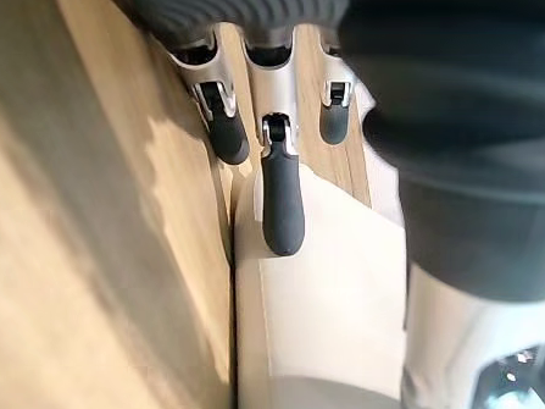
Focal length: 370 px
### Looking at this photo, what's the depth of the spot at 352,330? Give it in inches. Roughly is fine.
approx. 4 inches

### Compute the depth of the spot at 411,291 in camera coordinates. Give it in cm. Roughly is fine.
approx. 6 centimeters

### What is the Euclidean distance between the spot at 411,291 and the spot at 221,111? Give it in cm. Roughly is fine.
approx. 9 centimeters

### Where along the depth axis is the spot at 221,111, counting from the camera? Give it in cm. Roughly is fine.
approx. 13 centimeters

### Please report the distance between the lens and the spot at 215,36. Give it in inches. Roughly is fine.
approx. 4 inches

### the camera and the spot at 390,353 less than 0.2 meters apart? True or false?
true

